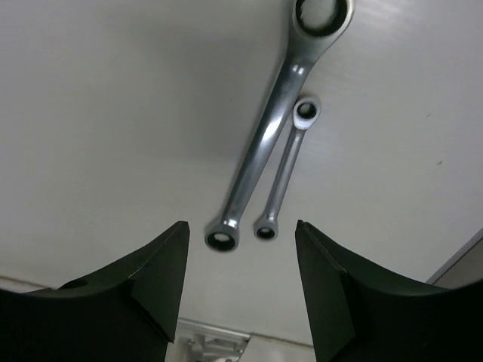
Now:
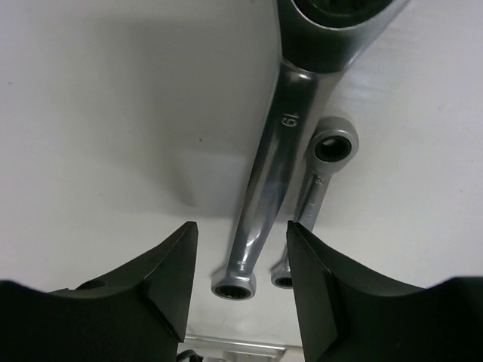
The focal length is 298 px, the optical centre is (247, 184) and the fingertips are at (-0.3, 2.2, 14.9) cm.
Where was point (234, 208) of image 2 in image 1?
[237, 158]
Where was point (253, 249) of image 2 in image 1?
[244, 200]
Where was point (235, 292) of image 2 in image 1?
[222, 243]
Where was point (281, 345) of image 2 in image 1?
[246, 333]
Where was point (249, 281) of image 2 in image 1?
[237, 230]
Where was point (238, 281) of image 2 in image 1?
[227, 228]
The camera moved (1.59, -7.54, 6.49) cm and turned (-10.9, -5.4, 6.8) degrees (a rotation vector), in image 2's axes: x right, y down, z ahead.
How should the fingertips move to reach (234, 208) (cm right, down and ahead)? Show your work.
In image 1: (237, 158)
Lens distortion: small
Corrected for the turn = (237, 158) rotated by (10.9, 5.4, -6.8) degrees = (259, 99)
Shift in y = 99 − 208 = -109 px
Pixels from centre = 99 − 184 = -85 px
Depth = (focal length × move down − pixels from centre × move ahead) / shift = (298 × (-7.54) − (-85) × 6.49) / (-109) = (-2246.92 − (-551.65)) / (-109) = -1695.27 / (-109) = 15.6 cm
Right of the camera = (x − centre x) × depth / focal length = (234 − 247) × 15.6 / 298 = -0.7 cm
Down from the camera = (y − centre y) × depth / focal length = (208 − 184) × 15.6 / 298 = 1.3 cm
Offset = (right, down, depth) − fingertips = (-0.7, 1.3, 15.6) − (-0.3, 2.2, 14.9) = (-0.4, -0.9, 0.7) cm
If I closed now, would that point be between the fingertips? maybe
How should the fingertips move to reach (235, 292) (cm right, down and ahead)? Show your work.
In image 1: (222, 243)
Lens distortion: small
Corrected for the turn = (222, 243) rotated by (10.9, 5.4, -6.8) degrees = (254, 186)
Shift in y = 186 − 292 = -106 px
Pixels from centre = 186 − 184 = 2 px
Depth = (focal length × move down − pixels from centre × move ahead) / shift = (298 × (-7.54) − 2 × 6.49) / (-106) = (-2246.92 − 12.98) / (-106) = -2259.9 / (-106) = 21.3 cm
Right of the camera = (x − centre x) × depth / focal length = (235 − 247) × 21.3 / 298 = -0.9 cm
Down from the camera = (y − centre y) × depth / focal length = (292 − 184) × 21.3 / 298 = 7.7 cm
Offset = (right, down, depth) − fingertips = (-0.9, 7.7, 21.3) − (-0.3, 2.2, 14.9) = (-0.6, 5.5, 6.4) cm
If I closed now, would that point be between the fingertips? no
